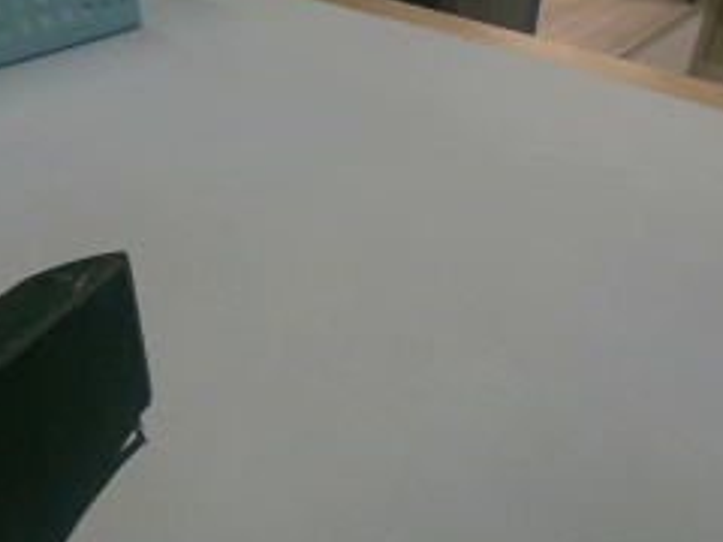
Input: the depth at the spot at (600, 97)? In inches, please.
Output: 16.5
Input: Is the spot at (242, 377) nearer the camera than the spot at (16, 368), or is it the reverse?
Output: spot at (16, 368)
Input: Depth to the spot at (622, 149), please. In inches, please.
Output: 14.3
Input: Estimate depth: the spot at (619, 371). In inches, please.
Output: 9.0
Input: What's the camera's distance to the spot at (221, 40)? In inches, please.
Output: 19.7
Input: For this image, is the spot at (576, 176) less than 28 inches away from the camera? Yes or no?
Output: yes
